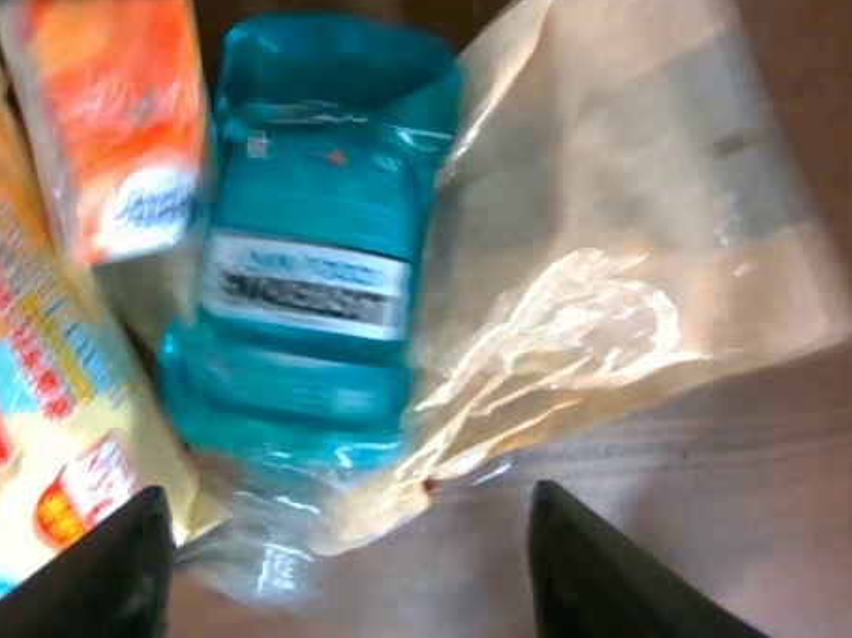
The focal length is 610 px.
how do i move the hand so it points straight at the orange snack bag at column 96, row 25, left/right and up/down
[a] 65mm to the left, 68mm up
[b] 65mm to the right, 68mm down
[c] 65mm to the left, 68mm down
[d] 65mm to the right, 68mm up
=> [a]
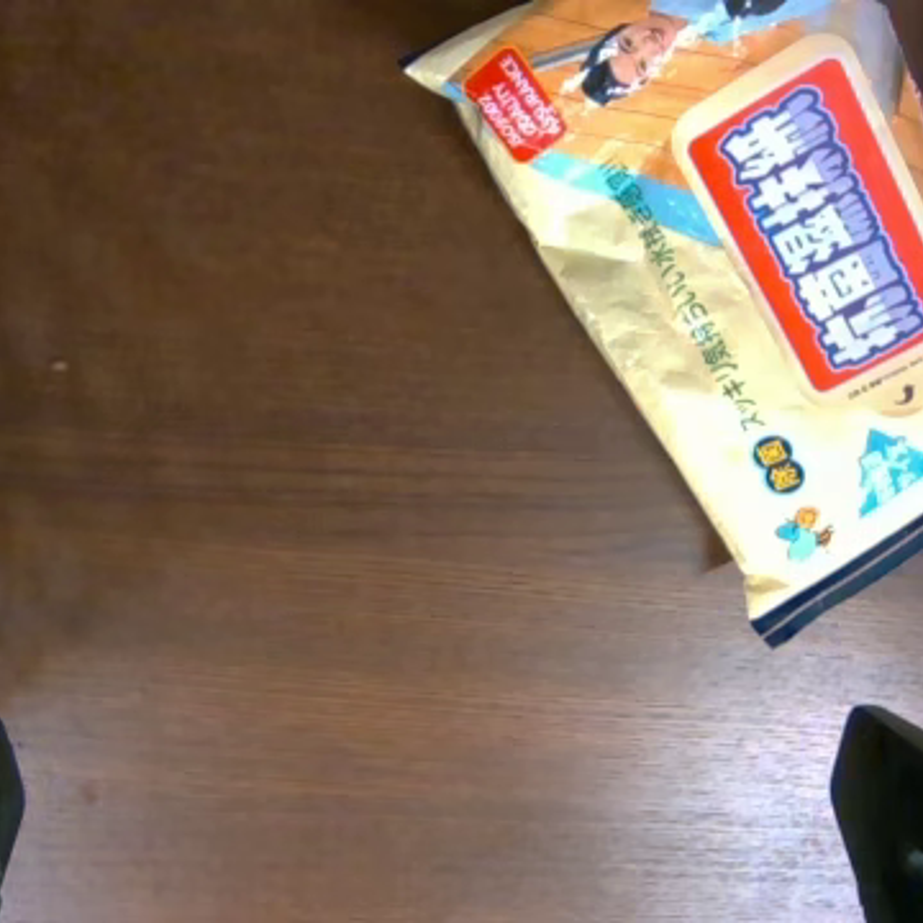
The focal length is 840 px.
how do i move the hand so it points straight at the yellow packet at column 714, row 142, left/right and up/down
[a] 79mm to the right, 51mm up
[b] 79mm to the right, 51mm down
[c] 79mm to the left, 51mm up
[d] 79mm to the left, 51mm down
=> [a]
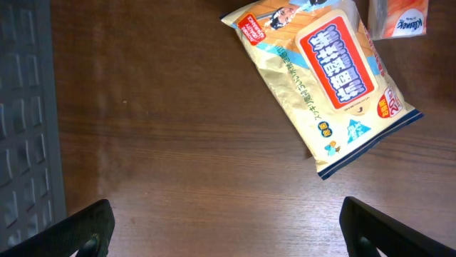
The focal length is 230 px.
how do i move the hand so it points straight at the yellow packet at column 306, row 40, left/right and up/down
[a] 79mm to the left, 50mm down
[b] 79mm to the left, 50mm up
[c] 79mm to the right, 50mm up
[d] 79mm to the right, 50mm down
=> [c]
